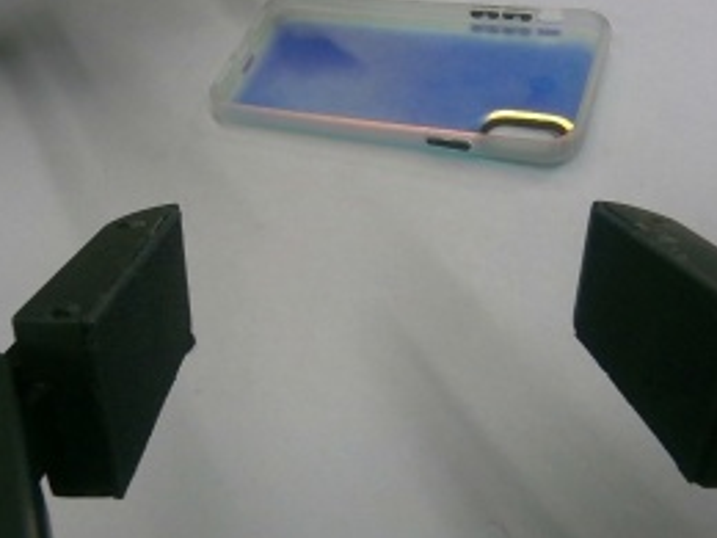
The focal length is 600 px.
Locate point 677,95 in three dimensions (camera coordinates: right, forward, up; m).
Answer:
(0.110, 0.208, 0.060)

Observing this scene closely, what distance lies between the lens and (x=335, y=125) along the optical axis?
0.230 metres

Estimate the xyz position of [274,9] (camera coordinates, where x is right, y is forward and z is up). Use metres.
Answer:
(-0.040, 0.282, 0.124)

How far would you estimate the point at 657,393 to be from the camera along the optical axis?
89 millimetres

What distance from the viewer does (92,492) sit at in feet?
0.246

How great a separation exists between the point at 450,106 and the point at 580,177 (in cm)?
5.7

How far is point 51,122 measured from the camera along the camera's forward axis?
0.270 m

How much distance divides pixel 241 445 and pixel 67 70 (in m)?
0.221

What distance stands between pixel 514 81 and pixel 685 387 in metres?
0.168

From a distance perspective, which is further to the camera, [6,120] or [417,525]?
[6,120]

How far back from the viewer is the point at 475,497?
15.1 centimetres

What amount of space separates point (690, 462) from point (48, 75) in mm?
314

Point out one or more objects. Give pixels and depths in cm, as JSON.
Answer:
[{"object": "case", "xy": [415, 59], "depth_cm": 24.3}]

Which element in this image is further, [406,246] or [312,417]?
[406,246]

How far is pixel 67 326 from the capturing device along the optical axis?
6.7 centimetres

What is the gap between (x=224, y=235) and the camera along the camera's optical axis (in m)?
0.213

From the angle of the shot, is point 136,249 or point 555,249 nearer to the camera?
point 136,249

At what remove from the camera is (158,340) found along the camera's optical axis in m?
0.089
